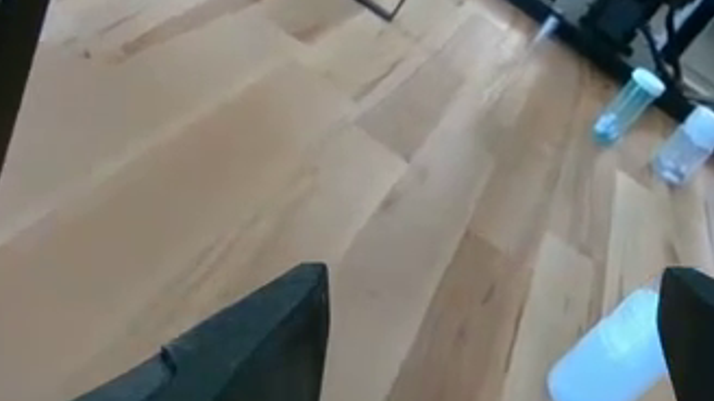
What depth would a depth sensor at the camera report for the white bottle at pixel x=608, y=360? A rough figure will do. 28 centimetres
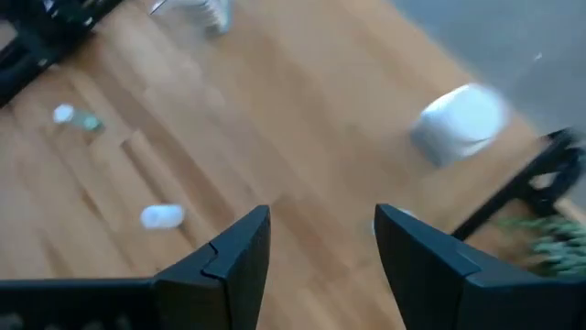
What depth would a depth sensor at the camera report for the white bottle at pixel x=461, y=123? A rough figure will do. 21 centimetres
